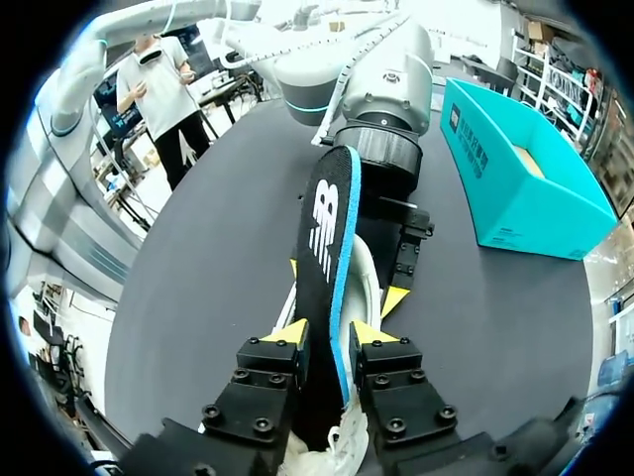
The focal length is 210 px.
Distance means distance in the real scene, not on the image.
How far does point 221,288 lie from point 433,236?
0.991ft

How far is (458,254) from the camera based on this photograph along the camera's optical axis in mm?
240

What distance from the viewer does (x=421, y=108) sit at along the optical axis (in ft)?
0.507

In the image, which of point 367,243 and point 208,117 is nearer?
point 367,243

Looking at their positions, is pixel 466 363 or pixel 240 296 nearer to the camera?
pixel 466 363

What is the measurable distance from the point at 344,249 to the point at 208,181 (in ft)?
1.474

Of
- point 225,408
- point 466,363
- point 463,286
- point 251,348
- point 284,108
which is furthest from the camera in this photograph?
point 284,108

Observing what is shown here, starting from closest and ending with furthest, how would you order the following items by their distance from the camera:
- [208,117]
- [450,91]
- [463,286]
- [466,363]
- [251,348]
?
[251,348]
[466,363]
[463,286]
[450,91]
[208,117]

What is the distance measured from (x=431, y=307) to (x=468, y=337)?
0.201 feet

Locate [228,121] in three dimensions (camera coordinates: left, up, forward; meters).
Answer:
(1.653, 1.984, 2.648)

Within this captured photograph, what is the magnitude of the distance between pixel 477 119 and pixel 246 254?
0.407m

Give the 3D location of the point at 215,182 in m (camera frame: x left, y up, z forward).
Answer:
(0.255, 0.136, 0.397)

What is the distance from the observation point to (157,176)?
228.0cm

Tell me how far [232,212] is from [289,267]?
0.536 feet

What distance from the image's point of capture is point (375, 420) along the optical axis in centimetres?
4.8

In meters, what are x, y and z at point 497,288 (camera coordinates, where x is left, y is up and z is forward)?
(-0.220, -0.058, 0.205)

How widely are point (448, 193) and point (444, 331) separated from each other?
0.217 meters

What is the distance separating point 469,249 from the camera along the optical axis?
24.1 cm

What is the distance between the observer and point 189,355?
0.690 ft

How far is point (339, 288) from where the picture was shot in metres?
0.096

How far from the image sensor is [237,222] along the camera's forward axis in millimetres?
320

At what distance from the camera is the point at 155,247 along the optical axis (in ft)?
1.076

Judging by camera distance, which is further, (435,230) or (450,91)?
(450,91)
